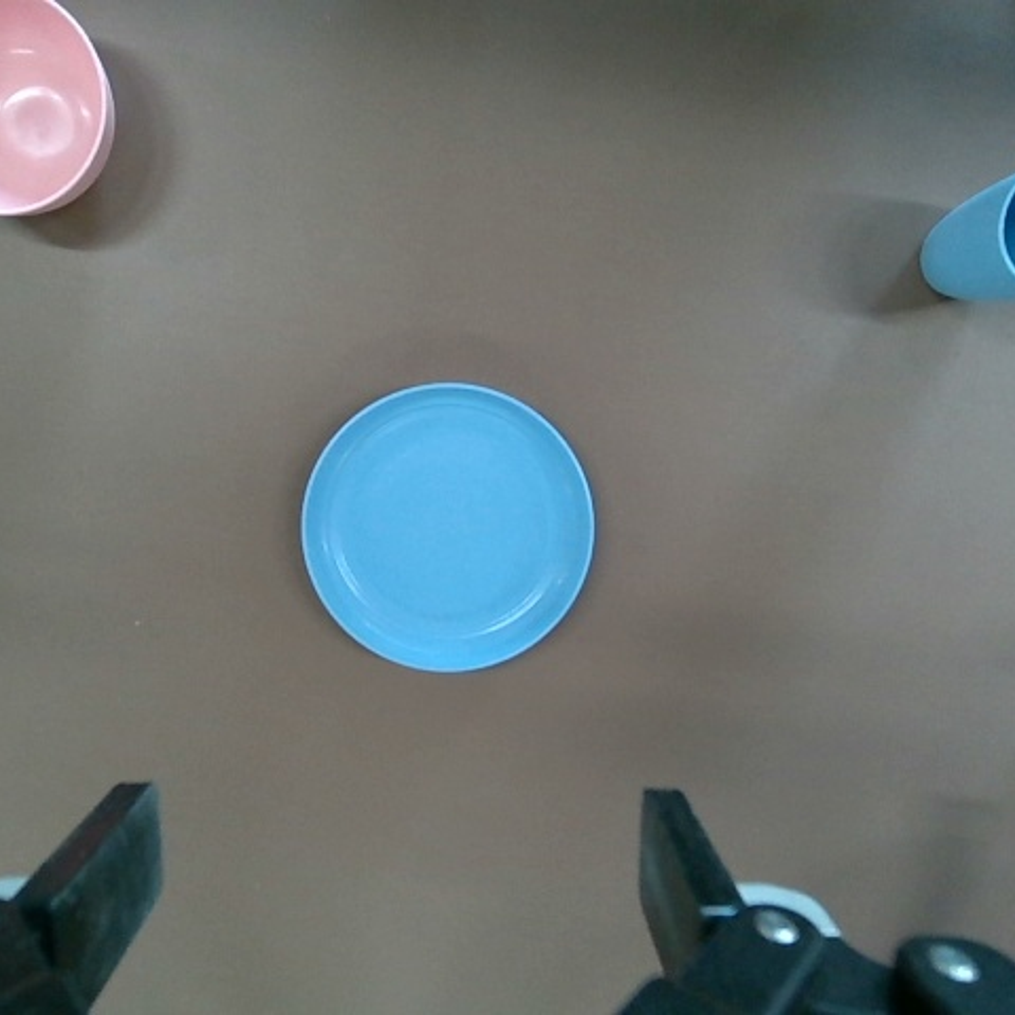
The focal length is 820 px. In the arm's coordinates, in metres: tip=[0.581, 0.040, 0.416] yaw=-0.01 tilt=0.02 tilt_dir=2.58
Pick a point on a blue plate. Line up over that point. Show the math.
Blue plate: at (449, 506)
Going straight down, the gripper lands at: (449, 532)
Gap right in the image ≈ 0.001 m
Gap up in the image ≈ 0.019 m
Image right, in the arm's axes = (cos(yaw), sin(yaw)) = (cos(-0.01), sin(-0.01)) = (1.000, -0.010)
Image up, in the arm's axes = (-sin(yaw), cos(yaw)) = (0.010, 1.000)
Move = gap right × image right + gap up × image up = 0.001 × (1.000, -0.010) + 0.019 × (0.010, 1.000) = (0.001, 0.019) m
New position = tip + move = (0.581, 0.040) + (0.001, 0.019) = (0.582, 0.059) m
Distance to move = √(0.001² + 0.019²) = 0.019 m
Lined up before the move (within 0.02 m)? 0.019 < 0.02, so yes
